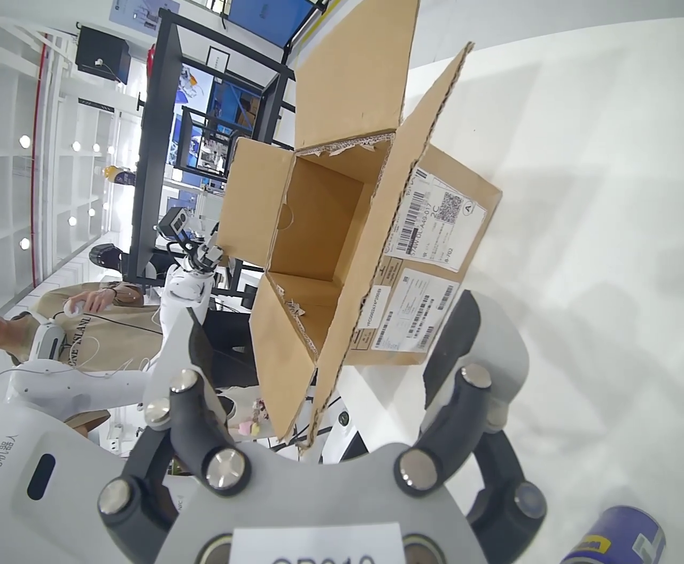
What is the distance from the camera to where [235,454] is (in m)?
0.058

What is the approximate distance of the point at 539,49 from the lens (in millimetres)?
263

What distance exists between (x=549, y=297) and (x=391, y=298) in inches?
5.70

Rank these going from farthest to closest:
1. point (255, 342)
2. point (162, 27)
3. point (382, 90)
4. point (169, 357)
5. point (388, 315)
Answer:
point (162, 27), point (255, 342), point (388, 315), point (382, 90), point (169, 357)

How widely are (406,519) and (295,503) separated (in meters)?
0.024

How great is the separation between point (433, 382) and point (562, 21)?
4.218ft

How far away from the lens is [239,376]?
99.3 cm

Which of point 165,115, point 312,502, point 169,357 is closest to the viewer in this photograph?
point 312,502

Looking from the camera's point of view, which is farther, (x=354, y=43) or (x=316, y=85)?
(x=316, y=85)

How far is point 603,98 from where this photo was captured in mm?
208

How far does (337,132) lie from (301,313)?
0.240 m

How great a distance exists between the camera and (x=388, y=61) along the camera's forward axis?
20.6 cm

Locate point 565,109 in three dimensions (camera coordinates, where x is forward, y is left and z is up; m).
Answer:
(0.236, -0.227, 0.167)

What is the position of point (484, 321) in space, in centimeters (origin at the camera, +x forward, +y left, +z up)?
(8.4, -4.9, -1.5)

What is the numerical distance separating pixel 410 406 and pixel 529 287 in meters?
0.221

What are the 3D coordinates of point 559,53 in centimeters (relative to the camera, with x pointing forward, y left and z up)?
(24.3, -23.7, 23.8)

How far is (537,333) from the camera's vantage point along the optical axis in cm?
23.7

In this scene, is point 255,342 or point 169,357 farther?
point 255,342

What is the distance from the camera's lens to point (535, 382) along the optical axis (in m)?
0.231

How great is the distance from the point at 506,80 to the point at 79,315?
130.9 centimetres

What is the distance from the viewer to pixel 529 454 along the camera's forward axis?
226mm

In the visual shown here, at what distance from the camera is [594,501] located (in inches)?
6.97

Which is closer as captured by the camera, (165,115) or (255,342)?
(255,342)
